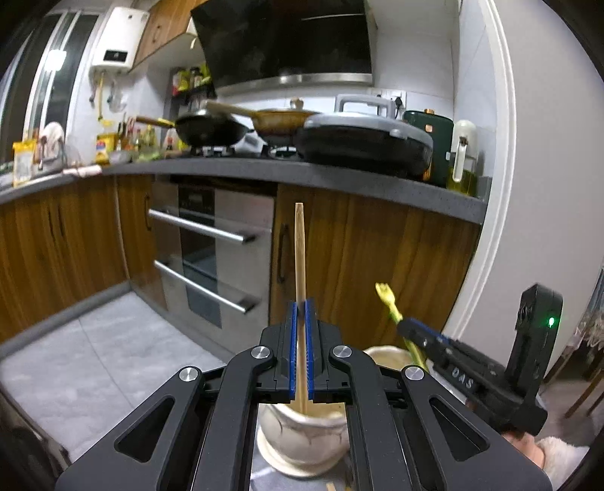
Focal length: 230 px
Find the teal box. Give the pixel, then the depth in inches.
Teal box not visible.

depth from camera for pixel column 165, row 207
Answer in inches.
29.1 inches.

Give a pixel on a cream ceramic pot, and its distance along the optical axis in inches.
column 302, row 438, 4.9 inches

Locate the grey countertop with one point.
column 264, row 169

